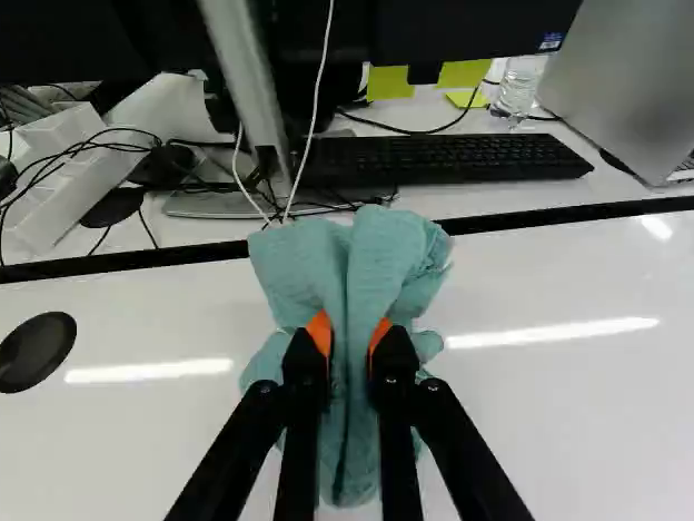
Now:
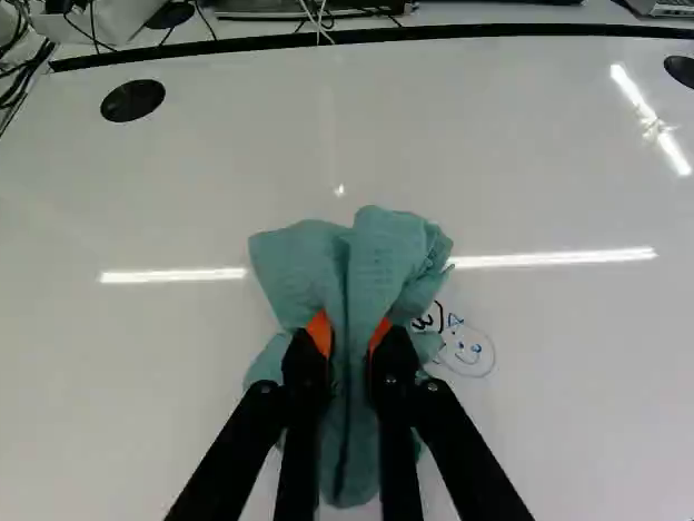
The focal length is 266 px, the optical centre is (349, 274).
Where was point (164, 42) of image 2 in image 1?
[94, 250]
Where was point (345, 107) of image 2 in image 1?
hidden
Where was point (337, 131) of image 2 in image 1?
hidden
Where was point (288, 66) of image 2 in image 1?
[239, 289]
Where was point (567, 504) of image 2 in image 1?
out of view
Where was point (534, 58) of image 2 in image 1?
[541, 265]
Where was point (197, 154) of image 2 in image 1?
[86, 473]
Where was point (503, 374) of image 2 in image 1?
out of view
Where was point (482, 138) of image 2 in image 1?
[502, 427]
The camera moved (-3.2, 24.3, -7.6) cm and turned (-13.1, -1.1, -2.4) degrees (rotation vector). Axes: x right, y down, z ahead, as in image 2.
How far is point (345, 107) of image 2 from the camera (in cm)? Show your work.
Match in image 1: hidden, so can't triangulate
Estimated depth: about 34.3 cm
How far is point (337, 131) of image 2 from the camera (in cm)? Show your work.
Match in image 1: hidden, so can't triangulate
Estimated depth: about 32.5 cm
